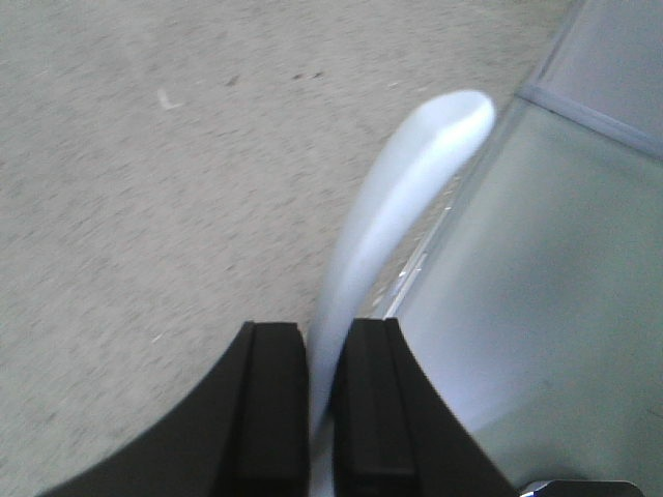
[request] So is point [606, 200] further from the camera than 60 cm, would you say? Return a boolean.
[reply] false
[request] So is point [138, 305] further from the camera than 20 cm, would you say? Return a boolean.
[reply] true
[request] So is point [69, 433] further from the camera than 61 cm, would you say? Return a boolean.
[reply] false
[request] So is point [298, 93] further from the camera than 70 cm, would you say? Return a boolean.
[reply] false
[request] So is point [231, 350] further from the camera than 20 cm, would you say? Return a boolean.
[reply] false
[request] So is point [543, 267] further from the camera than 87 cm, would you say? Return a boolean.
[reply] false
